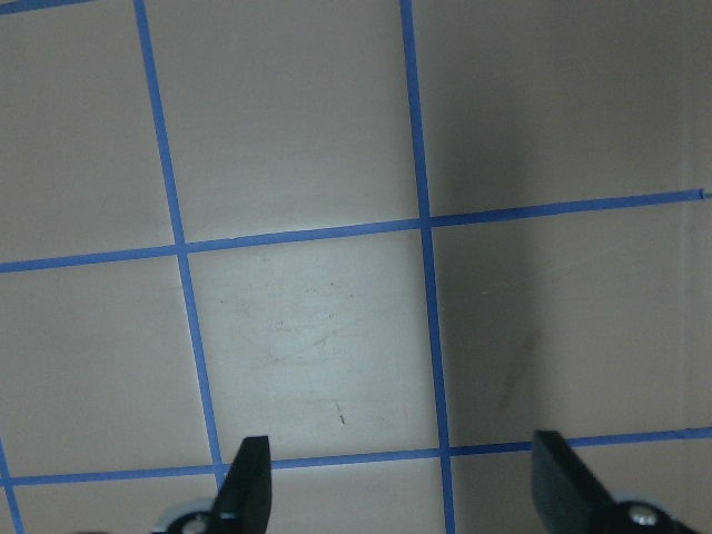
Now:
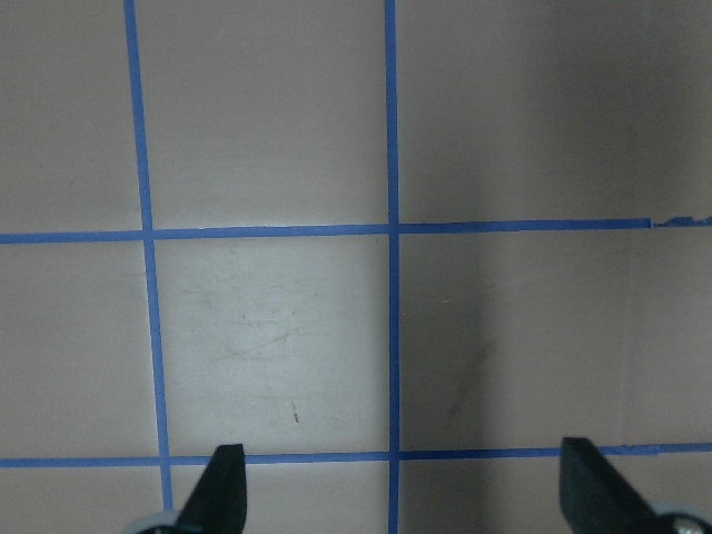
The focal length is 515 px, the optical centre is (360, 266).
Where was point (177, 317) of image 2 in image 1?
[216, 328]
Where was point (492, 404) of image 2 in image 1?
[542, 394]
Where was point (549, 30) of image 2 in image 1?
out of view
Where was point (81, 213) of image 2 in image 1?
[115, 233]
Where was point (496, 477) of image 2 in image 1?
hidden
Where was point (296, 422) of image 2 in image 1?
[342, 423]
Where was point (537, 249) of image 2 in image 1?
[580, 231]
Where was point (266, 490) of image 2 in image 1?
[318, 492]
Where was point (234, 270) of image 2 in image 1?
[268, 277]
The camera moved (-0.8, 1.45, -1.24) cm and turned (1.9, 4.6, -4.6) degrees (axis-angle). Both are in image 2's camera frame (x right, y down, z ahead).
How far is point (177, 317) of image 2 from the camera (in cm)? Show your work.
Same point in image 1: (216, 328)
Lens distortion: small
With the camera's turn undone = (216, 328) rotated by (-1.9, -4.6, 4.6) degrees = (164, 333)
Disparity in y = 333 − 317 = 16 px
Pixels from centre = 333 − 266 = 67 px
Depth = (focal length × move down − pixels from centre × move ahead) ÷ disparity = (515 × 1.45 − 67 × (-1.24)) ÷ 16 = (746.75 − (-83.08)) ÷ 16 = 829.83 ÷ 16 = 51.9 cm
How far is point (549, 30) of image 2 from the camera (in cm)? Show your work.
Same point in image 1: out of view, so can't triangulate
Estimated depth ≈ 48.2 cm
